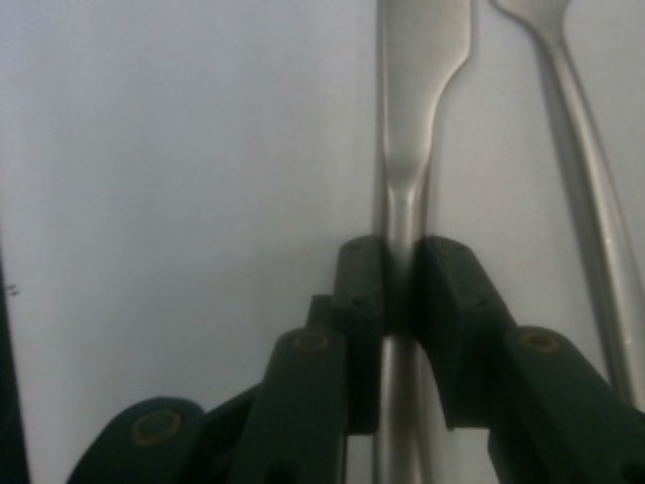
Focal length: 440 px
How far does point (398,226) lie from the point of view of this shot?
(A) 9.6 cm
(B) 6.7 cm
(A) 9.6 cm
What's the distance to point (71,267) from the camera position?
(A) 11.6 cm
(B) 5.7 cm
(A) 11.6 cm
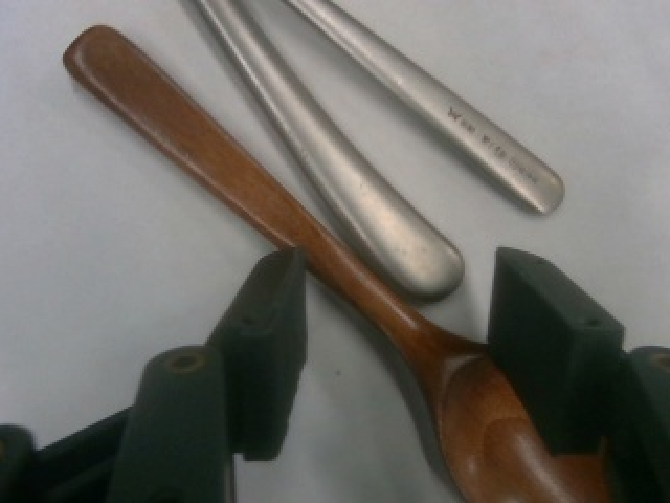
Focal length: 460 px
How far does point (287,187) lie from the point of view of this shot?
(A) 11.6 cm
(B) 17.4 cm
(A) 11.6 cm
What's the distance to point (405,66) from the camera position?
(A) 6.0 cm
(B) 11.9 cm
(B) 11.9 cm
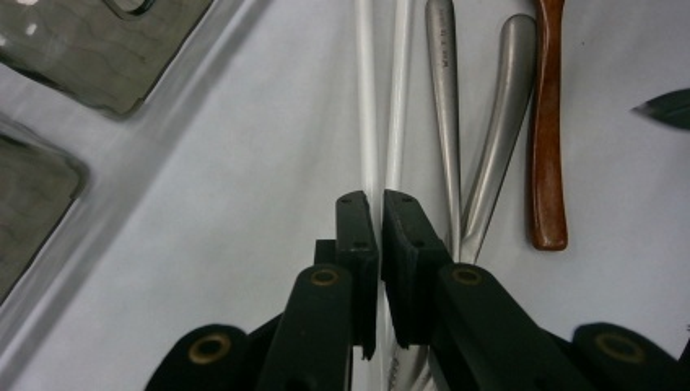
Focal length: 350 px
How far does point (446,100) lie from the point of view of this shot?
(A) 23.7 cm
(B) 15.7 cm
(B) 15.7 cm
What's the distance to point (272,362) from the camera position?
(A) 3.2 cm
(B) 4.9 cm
(B) 4.9 cm
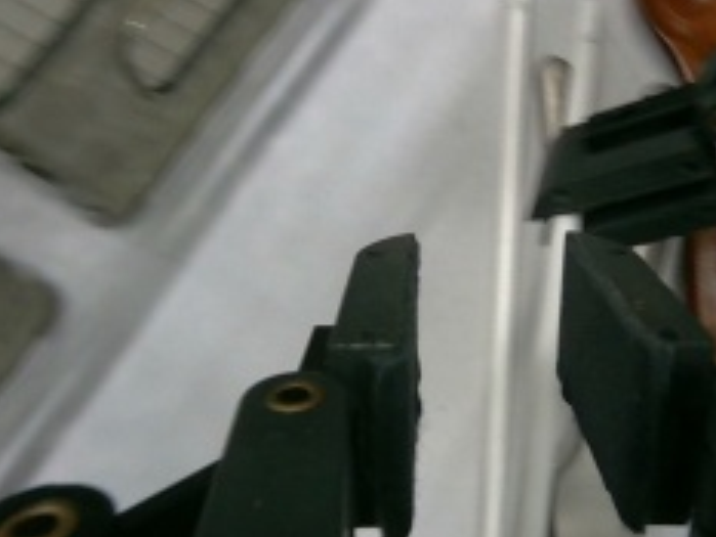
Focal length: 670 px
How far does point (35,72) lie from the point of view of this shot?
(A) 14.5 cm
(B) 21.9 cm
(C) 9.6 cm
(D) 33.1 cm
(A) 14.5 cm
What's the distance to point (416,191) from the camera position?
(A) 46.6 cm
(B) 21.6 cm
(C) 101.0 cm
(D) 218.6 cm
(B) 21.6 cm
